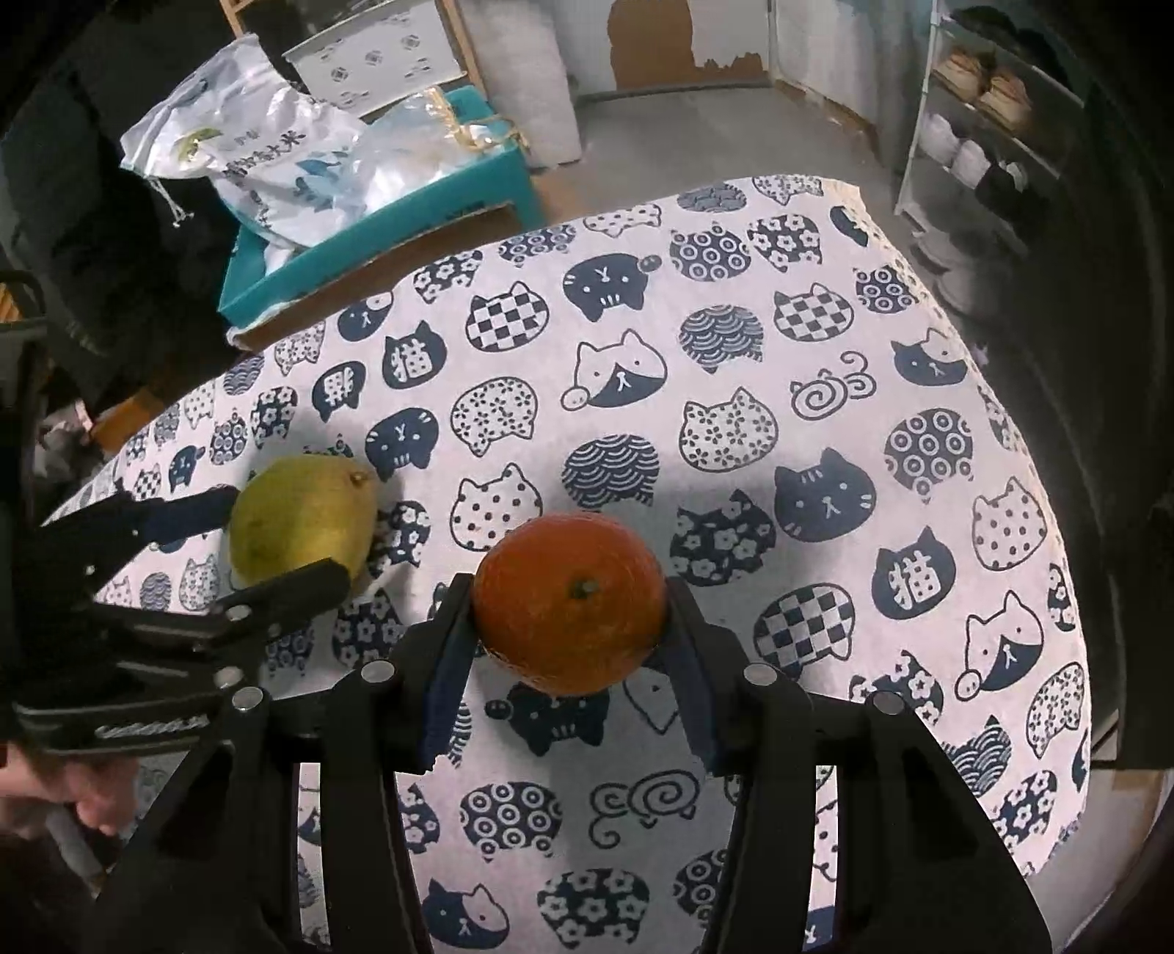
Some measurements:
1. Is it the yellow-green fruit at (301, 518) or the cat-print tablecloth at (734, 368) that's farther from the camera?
cat-print tablecloth
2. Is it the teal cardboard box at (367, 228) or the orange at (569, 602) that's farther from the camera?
teal cardboard box
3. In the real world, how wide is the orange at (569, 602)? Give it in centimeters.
4.4
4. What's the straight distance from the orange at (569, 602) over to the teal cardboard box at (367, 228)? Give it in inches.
15.9
